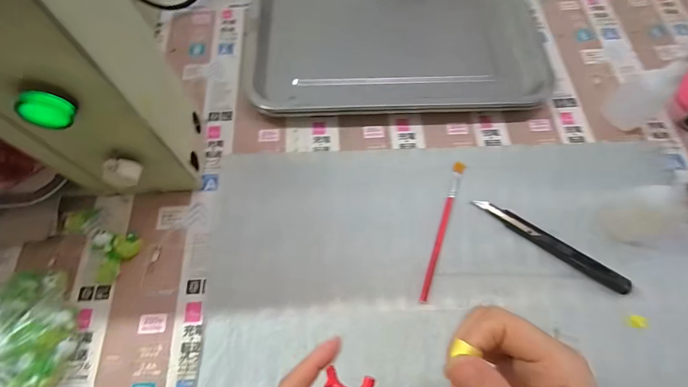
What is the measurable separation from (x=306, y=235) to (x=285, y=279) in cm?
4.7

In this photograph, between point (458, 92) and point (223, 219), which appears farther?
point (458, 92)

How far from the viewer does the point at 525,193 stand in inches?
13.49

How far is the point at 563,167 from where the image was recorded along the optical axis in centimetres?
35.6

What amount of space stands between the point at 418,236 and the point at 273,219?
0.145m

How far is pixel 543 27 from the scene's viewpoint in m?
0.433

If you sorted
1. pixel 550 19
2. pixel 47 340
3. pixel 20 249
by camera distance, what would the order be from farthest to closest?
1. pixel 550 19
2. pixel 20 249
3. pixel 47 340

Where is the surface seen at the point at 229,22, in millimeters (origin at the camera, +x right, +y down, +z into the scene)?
(-154, -230, 437)

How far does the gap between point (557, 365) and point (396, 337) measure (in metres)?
0.149

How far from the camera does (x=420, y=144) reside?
36.4 centimetres

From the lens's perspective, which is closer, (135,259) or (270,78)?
(135,259)

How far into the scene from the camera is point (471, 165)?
13.85 inches

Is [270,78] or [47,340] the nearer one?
[47,340]

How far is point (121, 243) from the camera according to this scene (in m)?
0.304

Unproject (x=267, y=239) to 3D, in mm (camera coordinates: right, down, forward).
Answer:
(-76, 46, 322)

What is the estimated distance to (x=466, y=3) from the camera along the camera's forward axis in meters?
0.430

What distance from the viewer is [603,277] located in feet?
0.981

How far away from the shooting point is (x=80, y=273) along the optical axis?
304mm

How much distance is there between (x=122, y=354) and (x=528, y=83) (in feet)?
1.602

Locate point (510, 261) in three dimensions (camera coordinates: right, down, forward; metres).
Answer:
(0.160, 0.066, 0.313)

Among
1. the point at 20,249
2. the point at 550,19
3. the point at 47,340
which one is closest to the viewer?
the point at 47,340

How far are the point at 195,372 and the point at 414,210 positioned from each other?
9.57 inches

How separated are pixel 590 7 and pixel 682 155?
9.28 inches
